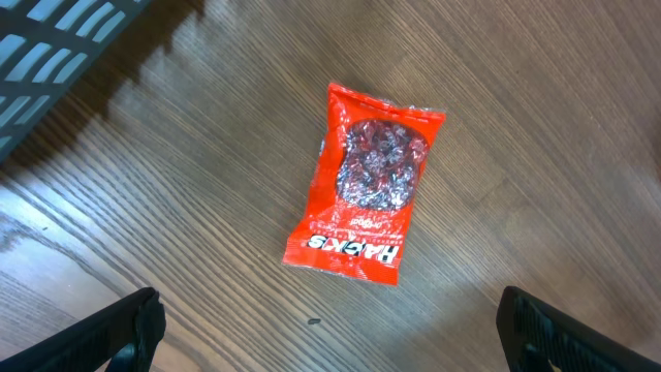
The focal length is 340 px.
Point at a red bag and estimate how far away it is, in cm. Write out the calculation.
Pixel: (364, 186)
Edge pixels: (341, 273), (387, 102)
Span in the image = √((387 - 341)² + (273 - 102)²) = 177 px
Physical span ≈ 15.8 cm
Depth = focal length · physical span / span in the image = 340 · 15.8 / 177 = 30.4 cm
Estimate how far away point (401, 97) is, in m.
0.308
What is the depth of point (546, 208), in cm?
36.0
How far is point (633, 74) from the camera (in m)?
0.348
